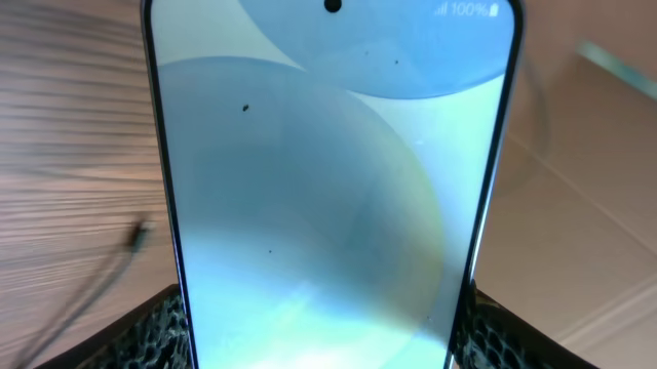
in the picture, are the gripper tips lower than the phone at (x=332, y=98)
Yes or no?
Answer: Yes.
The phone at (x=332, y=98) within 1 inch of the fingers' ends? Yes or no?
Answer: No.
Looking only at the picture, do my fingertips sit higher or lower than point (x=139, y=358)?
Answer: Higher.
